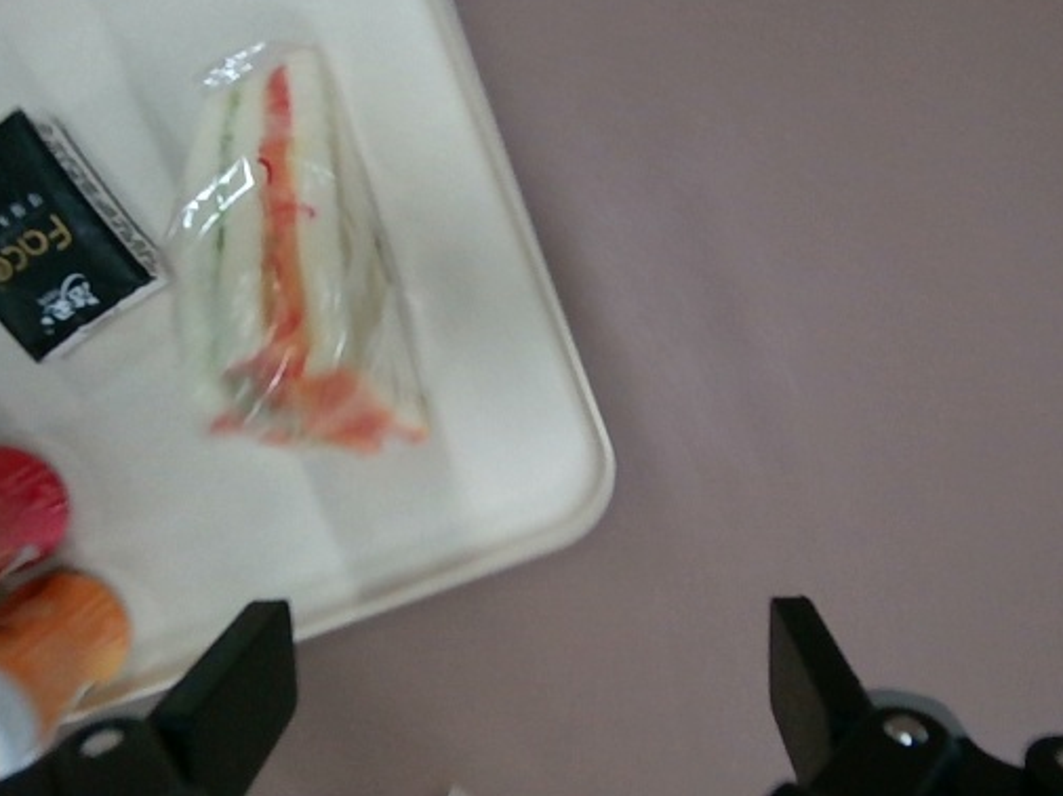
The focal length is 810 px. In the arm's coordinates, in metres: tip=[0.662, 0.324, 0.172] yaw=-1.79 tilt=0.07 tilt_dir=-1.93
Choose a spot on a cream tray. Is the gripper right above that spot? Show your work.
Cream tray: pixel (518, 348)
Where the gripper would land: (537, 401)
Gap right in the image ≈ -0.007 m
Gap up in the image ≈ 0.022 m
Image right, in the arm's axes = (cos(yaw), sin(yaw)) = (cos(-1.79), sin(-1.79)) = (-0.217, -0.976)
Image up, in the arm's axes = (-sin(yaw), cos(yaw)) = (0.976, -0.217)
Move = gap right × image right + gap up × image up = -0.007 × (-0.217, -0.976) + 0.022 × (0.976, -0.217) = (0.023, 0.002) m
Goal = tip + move = (0.662, 0.324) + (0.023, 0.002) = (0.685, 0.326) m
Length of the move = √(0.023² + 0.002²) = 0.023 m
Lined up (within 0.02 m)? 0.023 ≥ 0.02, so no
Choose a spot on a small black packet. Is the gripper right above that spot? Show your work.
Small black packet: pixel (34, 264)
Where the gripper would land: (537, 401)
Gap right in the image ≈ -0.170 m
Gap up in the image ≈ 0.061 m
Image right, in the arm's axes = (cos(yaw), sin(yaw)) = (cos(-1.79), sin(-1.79)) = (-0.217, -0.976)
Image up, in the arm's axes = (-sin(yaw), cos(yaw)) = (0.976, -0.217)
Move = gap right × image right + gap up × image up = -0.170 × (-0.217, -0.976) + 0.061 × (0.976, -0.217) = (0.096, 0.153) m
Goal = tip + move = (0.662, 0.324) + (0.096, 0.153) = (0.758, 0.477) m
Length of the move = √(0.096² + 0.153²) = 0.181 m
Lined up (within 0.02 m)? 0.181 ≥ 0.02, so no
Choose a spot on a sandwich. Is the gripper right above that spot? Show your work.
Sandwich: pixel (289, 264)
Where the gripper would land: (537, 401)
Gap right in the image ≈ -0.069 m
Gap up in the image ≈ 0.061 m
Image right, in the arm's axes = (cos(yaw), sin(yaw)) = (cos(-1.79), sin(-1.79)) = (-0.217, -0.976)
Image up, in the arm's axes = (-sin(yaw), cos(yaw)) = (0.976, -0.217)
Move = gap right × image right + gap up × image up = -0.069 × (-0.217, -0.976) + 0.061 × (0.976, -0.217) = (0.075, 0.054) m
Goal = tip + move = (0.662, 0.324) + (0.075, 0.054) = (0.737, 0.378) m
Length of the move = √(0.075² + 0.054²) = 0.092 m
Lined up (within 0.02 m)? 0.092 ≥ 0.02, so no
